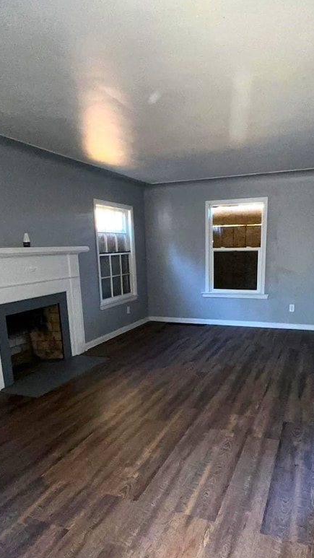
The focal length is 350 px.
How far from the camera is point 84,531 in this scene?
171 centimetres

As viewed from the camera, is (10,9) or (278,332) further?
(278,332)

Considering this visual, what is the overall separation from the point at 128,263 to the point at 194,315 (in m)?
1.53

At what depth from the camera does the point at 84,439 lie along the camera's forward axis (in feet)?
8.72

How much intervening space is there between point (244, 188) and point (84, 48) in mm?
4312

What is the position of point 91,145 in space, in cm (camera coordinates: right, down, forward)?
(-68, -138, 405)

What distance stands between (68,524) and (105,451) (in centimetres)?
70

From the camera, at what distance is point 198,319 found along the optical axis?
6505mm

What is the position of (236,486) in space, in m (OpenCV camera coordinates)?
(0.48, 1.27, 1.98)

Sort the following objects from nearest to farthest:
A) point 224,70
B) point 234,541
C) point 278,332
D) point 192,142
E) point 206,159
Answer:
point 234,541 → point 224,70 → point 192,142 → point 206,159 → point 278,332

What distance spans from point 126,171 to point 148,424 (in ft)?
12.2

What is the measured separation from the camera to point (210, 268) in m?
6.35

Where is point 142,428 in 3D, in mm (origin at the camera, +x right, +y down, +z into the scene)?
(-118, 1232, 2774)

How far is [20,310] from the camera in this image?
4.00 meters

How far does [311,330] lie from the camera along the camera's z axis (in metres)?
5.59

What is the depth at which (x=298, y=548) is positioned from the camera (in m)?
1.49

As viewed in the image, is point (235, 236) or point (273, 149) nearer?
point (273, 149)

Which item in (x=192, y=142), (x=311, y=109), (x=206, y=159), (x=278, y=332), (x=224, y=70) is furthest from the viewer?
(x=278, y=332)

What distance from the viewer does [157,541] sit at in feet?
5.27

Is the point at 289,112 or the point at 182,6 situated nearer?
the point at 182,6

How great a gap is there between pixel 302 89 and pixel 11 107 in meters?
2.15

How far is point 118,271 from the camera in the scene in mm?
6093

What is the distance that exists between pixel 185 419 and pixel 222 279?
3753mm
